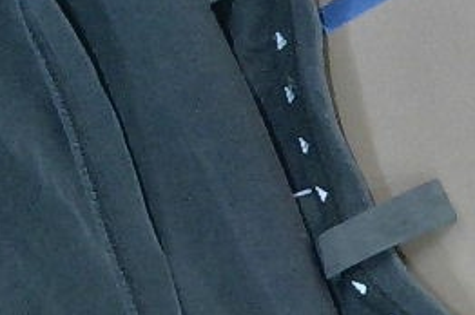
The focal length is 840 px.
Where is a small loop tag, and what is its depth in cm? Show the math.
Pixel: (383, 225)
Edge pixels: (321, 258), (448, 198)
Size in pixels = sqrt((448 - 321)^2 + (258 - 198)^2) = 140 px
Real size: about 5.2 cm
Distance = focal length * real size / size in pixels = 840 * 5.2 / 140 = 31.2 cm
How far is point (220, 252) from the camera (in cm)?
31.6
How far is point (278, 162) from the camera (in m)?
0.317
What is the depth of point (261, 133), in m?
0.316
